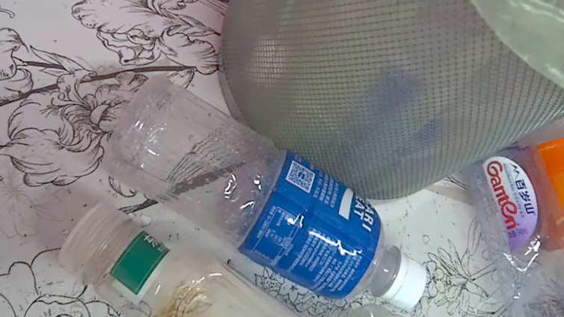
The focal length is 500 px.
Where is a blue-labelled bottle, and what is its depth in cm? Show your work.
Position in the image: (182, 153)
Endpoints: (117, 113), (422, 296)
Size in pixels = sqrt((422 - 117)**2 + (296 - 113)**2) = 356 px
True size ~ 22.9 cm
Distance from the camera = focal length * true size / size in pixels = 500 * 22.9 / 356 = 32.2 cm
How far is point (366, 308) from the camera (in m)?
0.31
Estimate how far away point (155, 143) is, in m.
0.34
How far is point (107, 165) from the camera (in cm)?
33.0
